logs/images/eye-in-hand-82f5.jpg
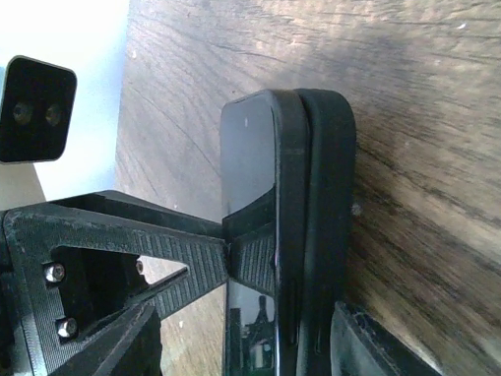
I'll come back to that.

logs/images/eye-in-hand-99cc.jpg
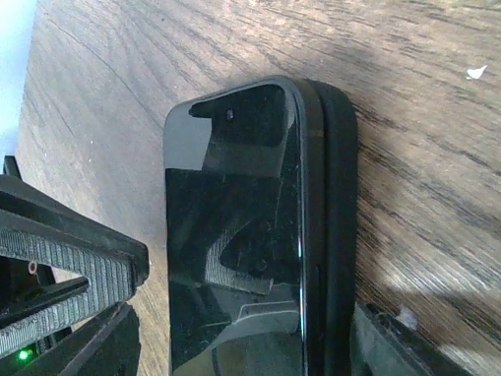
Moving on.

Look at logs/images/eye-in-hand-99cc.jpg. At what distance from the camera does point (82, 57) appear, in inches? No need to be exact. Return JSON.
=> {"value_in": 11}
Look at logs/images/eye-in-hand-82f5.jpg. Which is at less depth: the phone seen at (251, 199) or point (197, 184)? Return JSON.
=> {"value": "phone seen at (251, 199)"}
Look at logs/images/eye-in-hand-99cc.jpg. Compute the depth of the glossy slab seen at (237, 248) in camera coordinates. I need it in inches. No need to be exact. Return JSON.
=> {"value_in": 4}
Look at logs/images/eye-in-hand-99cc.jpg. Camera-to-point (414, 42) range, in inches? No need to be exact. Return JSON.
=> {"value_in": 4}
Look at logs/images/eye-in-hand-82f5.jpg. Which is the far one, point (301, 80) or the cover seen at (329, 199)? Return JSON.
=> {"value": "point (301, 80)"}
